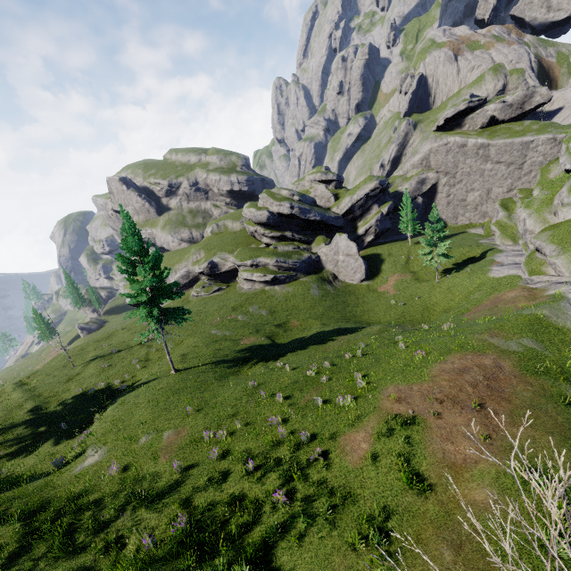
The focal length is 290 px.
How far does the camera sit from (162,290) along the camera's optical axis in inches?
973

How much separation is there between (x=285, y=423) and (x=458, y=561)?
9.87 meters

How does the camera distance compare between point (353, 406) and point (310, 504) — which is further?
point (353, 406)

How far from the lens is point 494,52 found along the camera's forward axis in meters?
67.9

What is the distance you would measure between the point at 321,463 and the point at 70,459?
1690cm

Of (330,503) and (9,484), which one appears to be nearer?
(330,503)

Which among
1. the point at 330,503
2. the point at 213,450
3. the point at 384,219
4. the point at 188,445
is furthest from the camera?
the point at 384,219

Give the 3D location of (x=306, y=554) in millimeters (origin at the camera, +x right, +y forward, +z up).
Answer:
(768, 10453, -9849)

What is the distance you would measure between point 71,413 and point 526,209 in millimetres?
53766

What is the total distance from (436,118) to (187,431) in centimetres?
8357

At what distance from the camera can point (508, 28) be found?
71.7 metres

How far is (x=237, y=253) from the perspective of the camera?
166 ft

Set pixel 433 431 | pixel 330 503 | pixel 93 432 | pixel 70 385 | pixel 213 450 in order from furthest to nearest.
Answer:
pixel 70 385
pixel 93 432
pixel 213 450
pixel 433 431
pixel 330 503

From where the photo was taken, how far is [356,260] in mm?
49250

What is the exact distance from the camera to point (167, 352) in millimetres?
26500

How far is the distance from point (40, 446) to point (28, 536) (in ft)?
39.0

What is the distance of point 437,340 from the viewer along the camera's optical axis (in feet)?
65.8

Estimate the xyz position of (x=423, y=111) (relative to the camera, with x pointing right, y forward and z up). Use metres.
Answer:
(37.06, 76.75, 46.89)

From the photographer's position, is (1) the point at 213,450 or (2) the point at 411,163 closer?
(1) the point at 213,450

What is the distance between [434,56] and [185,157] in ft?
230

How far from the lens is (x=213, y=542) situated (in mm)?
11250

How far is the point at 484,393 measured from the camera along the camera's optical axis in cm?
1479

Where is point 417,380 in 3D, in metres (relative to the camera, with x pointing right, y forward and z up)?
(7.76, 16.83, -5.60)
